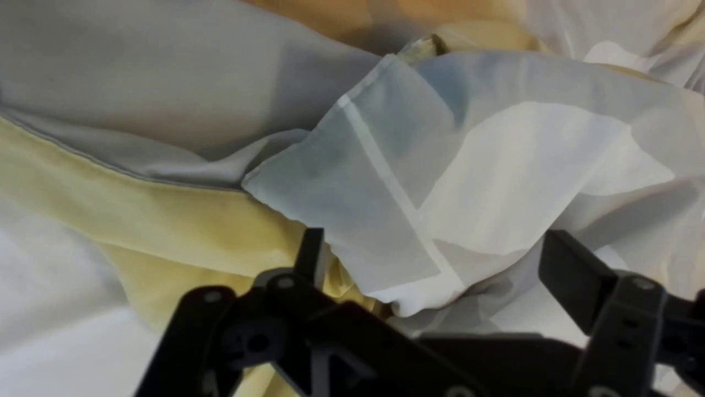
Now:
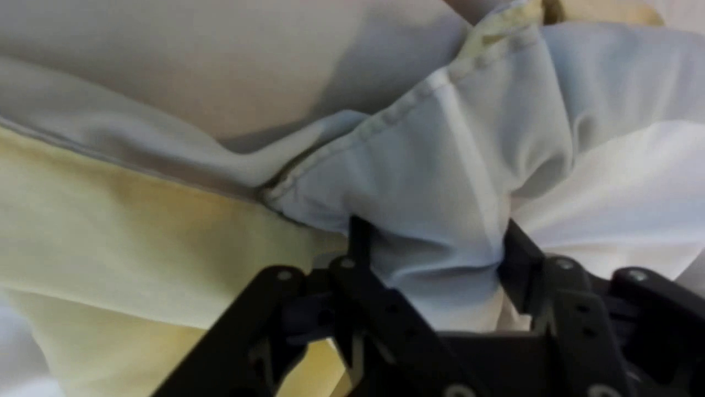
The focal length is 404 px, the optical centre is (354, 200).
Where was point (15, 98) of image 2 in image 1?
[104, 149]
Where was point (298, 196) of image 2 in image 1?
[255, 188]
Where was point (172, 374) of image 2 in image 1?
on the gripper
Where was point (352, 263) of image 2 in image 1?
on the gripper
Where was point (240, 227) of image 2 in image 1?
[222, 208]
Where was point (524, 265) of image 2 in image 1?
on the gripper
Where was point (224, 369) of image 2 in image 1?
on the gripper
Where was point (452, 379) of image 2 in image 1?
on the gripper
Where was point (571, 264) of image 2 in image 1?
on the gripper
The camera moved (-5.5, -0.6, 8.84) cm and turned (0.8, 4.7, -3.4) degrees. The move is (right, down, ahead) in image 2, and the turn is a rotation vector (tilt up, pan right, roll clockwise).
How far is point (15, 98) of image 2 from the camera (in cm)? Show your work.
In image 1: (104, 149)
Lens distortion: small
With the camera's turn undone = (104, 149) rotated by (-0.8, -4.7, 3.4) degrees = (60, 135)
Parallax in x = 60 - 15 = 45 px
Pixels from centre = 60 - 354 = -294 px
Depth = (focal length * move right - pixels from centre * move ahead) / parallax = (404 * (-5.5) - (-294) * 8.84) / 45 = (-2222 - (-2598.96)) / 45 = 376.96 / 45 = 8.4 cm
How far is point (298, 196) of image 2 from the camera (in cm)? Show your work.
In image 1: (255, 188)
Lens distortion: small
With the camera's turn undone = (255, 188) rotated by (-0.8, -4.7, 3.4) degrees = (220, 186)
Parallax in x = 220 - 298 = -78 px
Pixels from centre = 220 - 354 = -134 px
Depth = (focal length * move right - pixels from centre * move ahead) / parallax = (404 * (-5.5) - (-134) * 8.84) / (-78) = (-2222 - (-1184.56)) / (-78) = -1037.44 / (-78) = 13.3 cm
